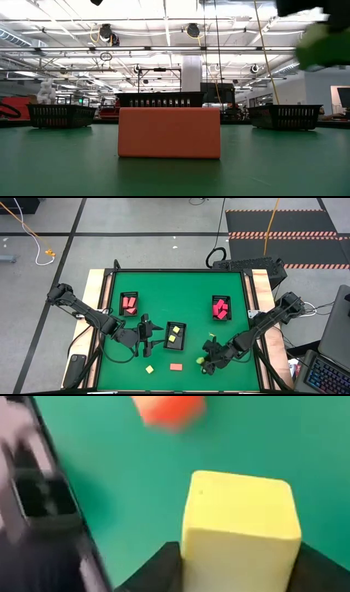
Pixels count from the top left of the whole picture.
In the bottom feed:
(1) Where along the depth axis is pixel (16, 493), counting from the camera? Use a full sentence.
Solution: The estimated depth of pixel (16, 493) from the camera is 25.2 centimeters.
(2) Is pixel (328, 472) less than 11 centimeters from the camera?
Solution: No.
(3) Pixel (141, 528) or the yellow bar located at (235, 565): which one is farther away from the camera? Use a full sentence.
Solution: Between pixel (141, 528) and the yellow bar located at (235, 565), the greater distance from the camera belongs to pixel (141, 528).
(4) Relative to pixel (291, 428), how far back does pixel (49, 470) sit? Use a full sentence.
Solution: The front-to-back separation from pixel (291, 428) back to pixel (49, 470) is 11.7 centimeters.
